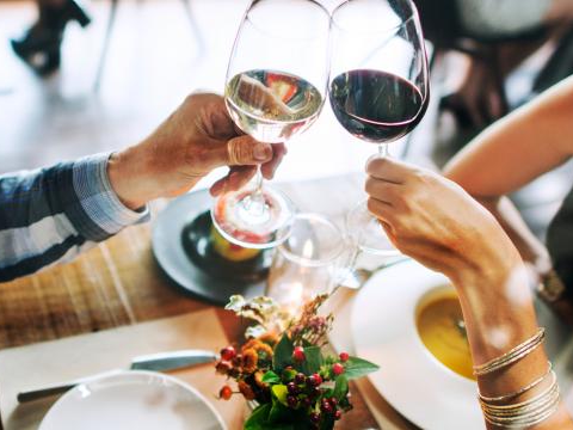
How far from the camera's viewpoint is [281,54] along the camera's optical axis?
0.81 metres

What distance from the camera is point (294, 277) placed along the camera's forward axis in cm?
105

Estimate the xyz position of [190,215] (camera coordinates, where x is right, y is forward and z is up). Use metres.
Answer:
(-0.16, 1.17, 0.00)

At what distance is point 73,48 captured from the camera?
2.71 metres

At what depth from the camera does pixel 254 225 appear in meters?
1.04

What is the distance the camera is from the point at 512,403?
2.88ft

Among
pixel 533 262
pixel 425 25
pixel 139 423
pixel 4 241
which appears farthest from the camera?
pixel 425 25

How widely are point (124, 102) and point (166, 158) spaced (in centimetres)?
149

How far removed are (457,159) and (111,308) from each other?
0.76 m

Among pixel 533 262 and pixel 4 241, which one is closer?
pixel 4 241

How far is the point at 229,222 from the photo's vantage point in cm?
103

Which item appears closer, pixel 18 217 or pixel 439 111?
pixel 18 217

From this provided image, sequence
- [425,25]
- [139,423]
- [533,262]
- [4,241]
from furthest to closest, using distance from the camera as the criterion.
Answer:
[425,25], [533,262], [4,241], [139,423]

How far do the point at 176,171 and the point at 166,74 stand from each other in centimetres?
168

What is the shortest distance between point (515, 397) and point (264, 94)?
0.48 meters

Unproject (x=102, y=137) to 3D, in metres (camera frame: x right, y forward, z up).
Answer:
(-0.59, 2.27, 0.25)

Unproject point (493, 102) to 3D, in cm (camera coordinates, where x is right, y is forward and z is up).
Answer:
(76, 265, 42)

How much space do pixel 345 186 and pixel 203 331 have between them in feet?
1.44

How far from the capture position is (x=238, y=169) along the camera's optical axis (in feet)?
3.60

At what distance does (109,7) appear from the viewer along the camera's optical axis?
2972 millimetres

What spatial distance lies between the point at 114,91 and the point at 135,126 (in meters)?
0.24

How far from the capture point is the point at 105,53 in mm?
2624

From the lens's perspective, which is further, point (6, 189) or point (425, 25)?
point (425, 25)
